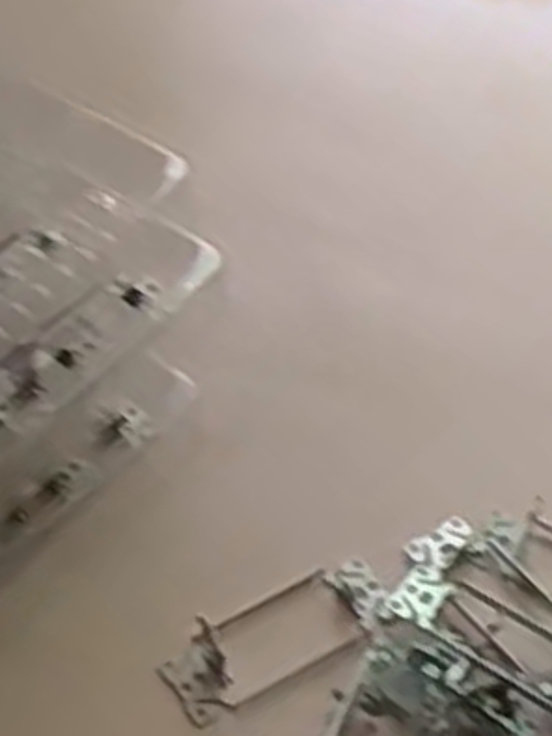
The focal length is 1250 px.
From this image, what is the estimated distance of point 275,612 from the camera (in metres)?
0.540

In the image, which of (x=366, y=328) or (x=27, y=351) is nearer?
(x=27, y=351)

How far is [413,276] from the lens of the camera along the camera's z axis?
29.46 inches

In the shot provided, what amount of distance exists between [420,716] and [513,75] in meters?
0.429

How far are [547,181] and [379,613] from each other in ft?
1.092

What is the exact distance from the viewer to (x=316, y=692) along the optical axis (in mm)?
514

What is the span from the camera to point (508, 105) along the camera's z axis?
0.769 m

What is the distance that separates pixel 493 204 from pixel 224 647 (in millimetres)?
360

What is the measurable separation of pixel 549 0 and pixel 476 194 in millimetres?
217

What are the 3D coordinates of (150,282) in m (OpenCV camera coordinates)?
(-0.056, -0.038, 0.551)

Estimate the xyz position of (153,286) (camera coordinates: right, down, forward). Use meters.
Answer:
(-0.054, -0.036, 0.553)

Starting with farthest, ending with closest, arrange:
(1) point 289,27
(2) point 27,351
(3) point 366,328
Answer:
(1) point 289,27 > (3) point 366,328 > (2) point 27,351

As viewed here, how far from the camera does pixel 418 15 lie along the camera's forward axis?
0.896 meters

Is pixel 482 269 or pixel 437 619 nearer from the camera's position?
pixel 437 619

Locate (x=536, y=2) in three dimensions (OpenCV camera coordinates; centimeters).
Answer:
(18.0, -25.4, 89.4)

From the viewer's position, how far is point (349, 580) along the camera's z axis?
549mm

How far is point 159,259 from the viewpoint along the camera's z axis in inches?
21.91

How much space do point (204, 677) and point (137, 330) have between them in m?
0.147

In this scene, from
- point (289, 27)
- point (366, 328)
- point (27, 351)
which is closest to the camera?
point (27, 351)

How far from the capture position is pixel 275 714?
506mm

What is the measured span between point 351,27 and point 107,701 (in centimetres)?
54.9

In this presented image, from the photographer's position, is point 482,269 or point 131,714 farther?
point 482,269

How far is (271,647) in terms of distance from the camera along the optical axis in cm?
52.4
